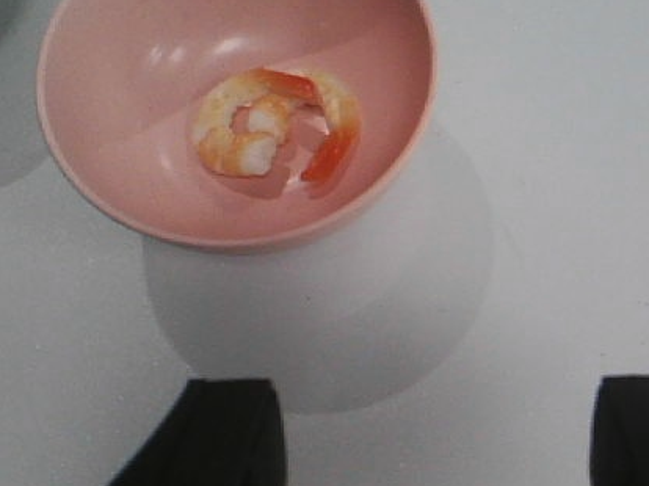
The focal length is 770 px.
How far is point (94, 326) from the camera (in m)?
0.295
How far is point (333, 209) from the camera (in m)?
0.297
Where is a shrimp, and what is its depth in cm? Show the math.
Location: (270, 96)
Opposite edges: (272, 165), (280, 72)
Span in pixels = sqrt((280 - 272)^2 + (165 - 72)^2) = 93 px
Physical span: about 3.7 cm
Depth = focal length * physical span / span in pixels = 770 * 3.7 / 93 = 30.6 cm
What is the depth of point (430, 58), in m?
0.270
